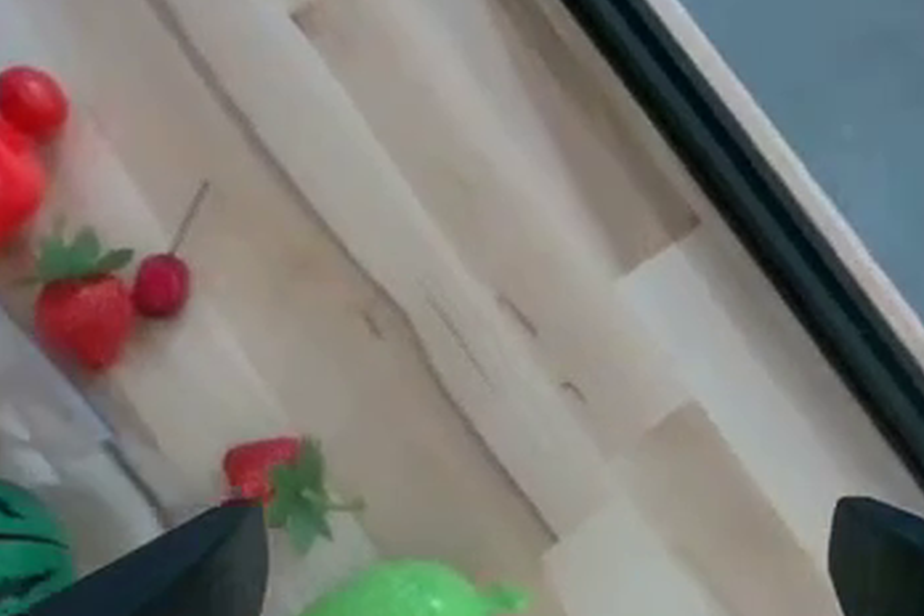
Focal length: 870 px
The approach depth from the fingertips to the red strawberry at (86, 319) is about 19.1 cm.
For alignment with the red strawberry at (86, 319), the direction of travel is left.
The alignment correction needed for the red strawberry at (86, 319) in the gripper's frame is 15.2 cm left and 2.8 cm down.
